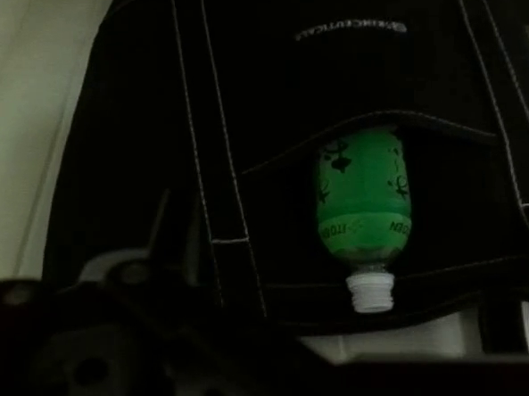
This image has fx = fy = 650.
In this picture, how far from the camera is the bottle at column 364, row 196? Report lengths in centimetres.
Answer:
~42.7 centimetres.
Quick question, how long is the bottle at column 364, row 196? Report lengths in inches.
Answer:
~4.8 inches.
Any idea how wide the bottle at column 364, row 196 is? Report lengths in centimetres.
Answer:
~6.1 centimetres.
